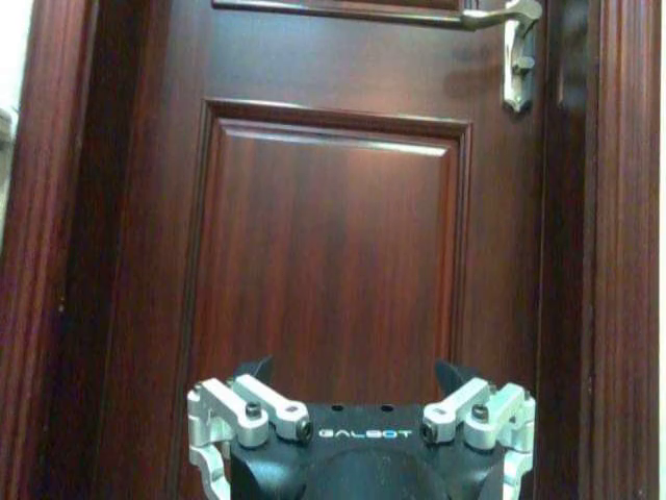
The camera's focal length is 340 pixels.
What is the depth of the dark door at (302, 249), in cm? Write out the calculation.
Physical size ≈ 67.6 cm
Opposite edges: (121, 244), (539, 256)
Apparent size = √((539 − 121)² + (256 − 244)²) = 418 px
Distance from the camera = focal length × physical size / apparent size = 340 × 67.6 / 418 = 55.0 cm
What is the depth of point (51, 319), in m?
0.438
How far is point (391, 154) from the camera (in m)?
0.556
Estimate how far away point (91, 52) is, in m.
0.469
